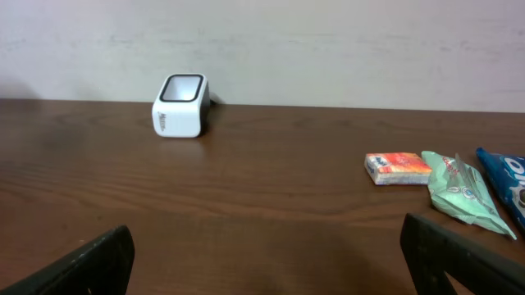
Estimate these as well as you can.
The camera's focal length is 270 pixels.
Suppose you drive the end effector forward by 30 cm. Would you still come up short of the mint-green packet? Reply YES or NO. NO
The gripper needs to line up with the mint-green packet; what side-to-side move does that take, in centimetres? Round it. right by 23 cm
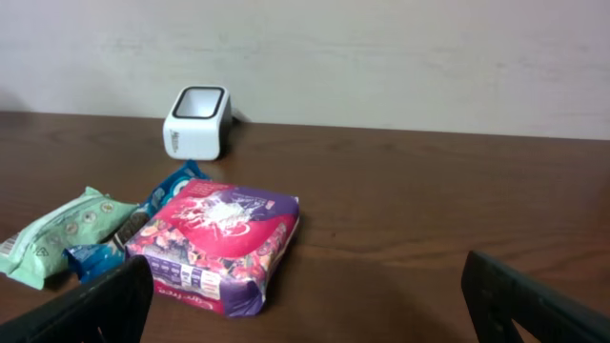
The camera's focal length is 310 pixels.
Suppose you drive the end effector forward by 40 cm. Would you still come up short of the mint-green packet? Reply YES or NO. NO
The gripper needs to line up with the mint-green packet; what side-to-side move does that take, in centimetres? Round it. left by 22 cm
